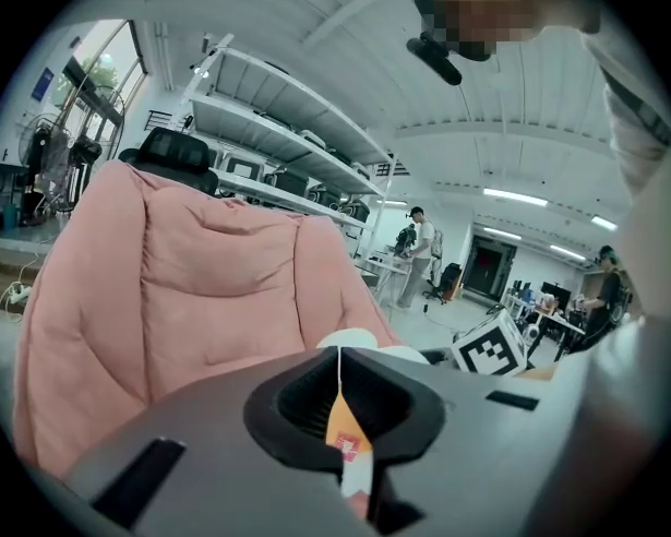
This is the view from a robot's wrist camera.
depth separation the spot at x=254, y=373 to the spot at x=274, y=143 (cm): 108.1
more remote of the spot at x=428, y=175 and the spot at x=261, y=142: spot at x=428, y=175
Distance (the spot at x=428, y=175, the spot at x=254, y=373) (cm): 457.3
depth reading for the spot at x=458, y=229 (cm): 380.3
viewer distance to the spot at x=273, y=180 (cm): 120.2
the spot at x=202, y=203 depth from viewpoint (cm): 28.8
